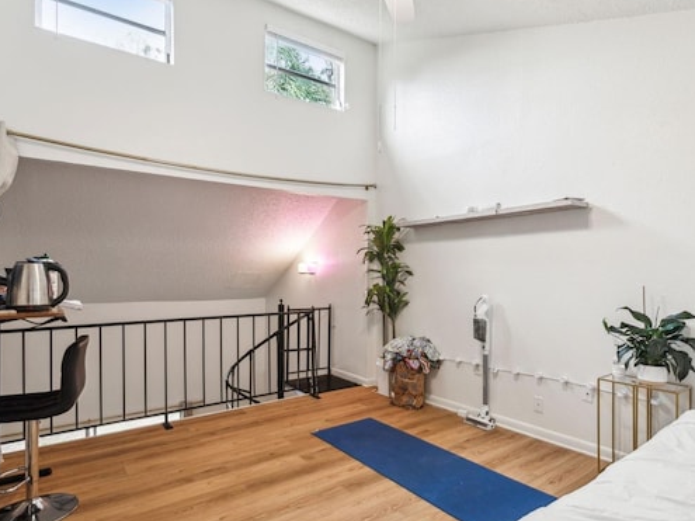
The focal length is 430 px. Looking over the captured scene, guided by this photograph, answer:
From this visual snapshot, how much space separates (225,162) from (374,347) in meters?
2.65

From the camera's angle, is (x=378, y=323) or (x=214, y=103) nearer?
(x=214, y=103)

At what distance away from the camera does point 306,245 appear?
20.3 feet

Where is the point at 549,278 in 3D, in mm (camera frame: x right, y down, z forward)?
(1675, 153, 3449)

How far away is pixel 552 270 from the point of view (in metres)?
3.43

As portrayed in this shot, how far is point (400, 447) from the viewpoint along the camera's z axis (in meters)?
3.41

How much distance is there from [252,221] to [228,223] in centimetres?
28

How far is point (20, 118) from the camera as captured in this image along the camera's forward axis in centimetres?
338

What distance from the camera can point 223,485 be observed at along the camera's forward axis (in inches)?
113

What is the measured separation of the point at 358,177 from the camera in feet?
17.0

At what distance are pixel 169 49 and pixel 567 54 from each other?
3441mm

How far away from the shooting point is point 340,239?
5.63 meters

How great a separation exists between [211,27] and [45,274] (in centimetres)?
294

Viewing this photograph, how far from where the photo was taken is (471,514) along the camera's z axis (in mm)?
2416

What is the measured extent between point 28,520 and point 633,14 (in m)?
4.97

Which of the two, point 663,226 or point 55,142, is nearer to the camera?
point 663,226

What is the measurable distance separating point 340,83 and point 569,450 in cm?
439

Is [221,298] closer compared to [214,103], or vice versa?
[214,103]

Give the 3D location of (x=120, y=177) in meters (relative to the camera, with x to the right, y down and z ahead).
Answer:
(-2.11, -0.77, 4.20)

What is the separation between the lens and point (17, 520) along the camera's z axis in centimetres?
245

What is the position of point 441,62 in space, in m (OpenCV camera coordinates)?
(0.98, -2.03, 4.41)

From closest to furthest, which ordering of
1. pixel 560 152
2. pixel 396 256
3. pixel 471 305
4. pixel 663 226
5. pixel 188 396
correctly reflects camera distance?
1. pixel 663 226
2. pixel 560 152
3. pixel 471 305
4. pixel 396 256
5. pixel 188 396

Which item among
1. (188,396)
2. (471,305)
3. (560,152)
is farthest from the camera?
(188,396)
